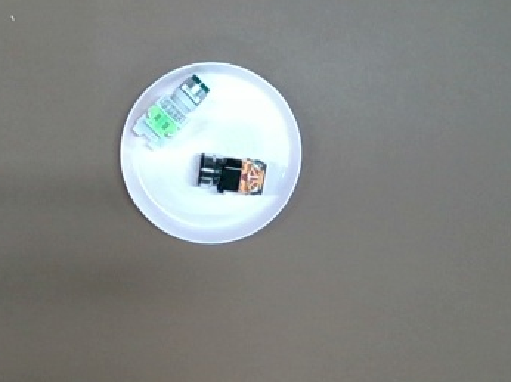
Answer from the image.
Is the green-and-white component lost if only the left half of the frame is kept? no
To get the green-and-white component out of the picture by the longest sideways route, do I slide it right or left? right
